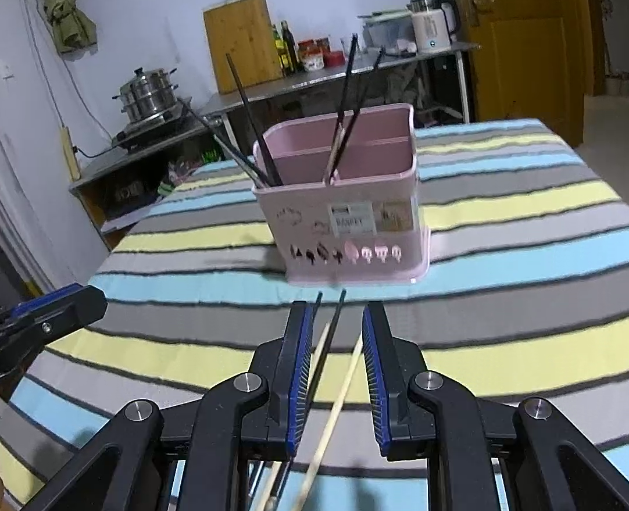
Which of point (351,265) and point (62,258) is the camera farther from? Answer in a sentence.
Point (62,258) is more distant.
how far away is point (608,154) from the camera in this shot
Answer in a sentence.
It's roughly 60.8 inches from the lens.
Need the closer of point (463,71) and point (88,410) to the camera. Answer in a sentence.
Point (88,410) is the nearer one.
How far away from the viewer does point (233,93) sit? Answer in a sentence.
That's 58.1 inches.
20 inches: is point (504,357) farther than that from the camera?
no
